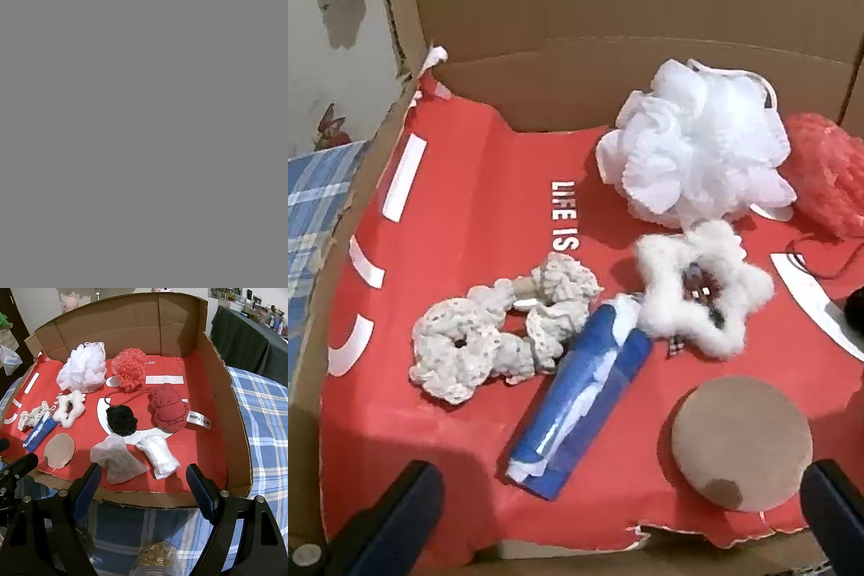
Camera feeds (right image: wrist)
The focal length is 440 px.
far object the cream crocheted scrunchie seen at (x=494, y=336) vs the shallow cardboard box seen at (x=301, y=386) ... the cream crocheted scrunchie
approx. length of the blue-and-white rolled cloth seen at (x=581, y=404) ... 80 mm
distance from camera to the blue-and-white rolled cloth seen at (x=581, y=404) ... 148 mm
